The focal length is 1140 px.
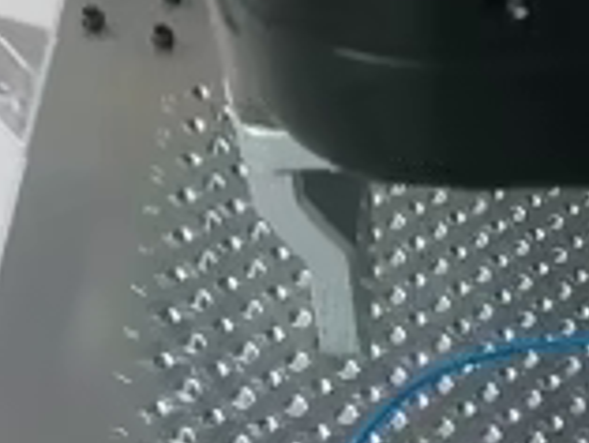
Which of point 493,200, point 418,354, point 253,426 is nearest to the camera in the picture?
point 253,426

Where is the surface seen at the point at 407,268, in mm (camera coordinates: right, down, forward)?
(48, 20, 491)

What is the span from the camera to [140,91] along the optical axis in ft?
1.681

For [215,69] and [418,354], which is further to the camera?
[215,69]

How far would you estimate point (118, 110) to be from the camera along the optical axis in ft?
1.651

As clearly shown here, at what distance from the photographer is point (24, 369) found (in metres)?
0.422

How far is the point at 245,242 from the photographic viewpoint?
479 mm

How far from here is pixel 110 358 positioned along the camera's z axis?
1.418 feet

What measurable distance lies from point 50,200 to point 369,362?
0.457 ft

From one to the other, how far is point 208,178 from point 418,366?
12.0 cm

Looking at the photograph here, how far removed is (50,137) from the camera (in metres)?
0.486

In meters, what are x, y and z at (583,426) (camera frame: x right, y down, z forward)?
(0.120, 0.086, 0.463)

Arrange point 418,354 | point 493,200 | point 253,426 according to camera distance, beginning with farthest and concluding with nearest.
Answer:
point 493,200 → point 418,354 → point 253,426

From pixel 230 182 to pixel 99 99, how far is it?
65 mm

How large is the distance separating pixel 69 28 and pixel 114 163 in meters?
0.075

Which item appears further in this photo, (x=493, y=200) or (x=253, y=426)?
(x=493, y=200)

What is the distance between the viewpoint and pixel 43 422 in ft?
1.350

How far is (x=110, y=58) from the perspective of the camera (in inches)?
20.47

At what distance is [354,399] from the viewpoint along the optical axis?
1.459ft

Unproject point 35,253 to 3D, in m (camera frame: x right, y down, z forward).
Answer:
(-0.096, 0.013, 0.452)

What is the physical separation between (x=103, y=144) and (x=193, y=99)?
0.048 metres

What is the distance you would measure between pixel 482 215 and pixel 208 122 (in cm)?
12.9
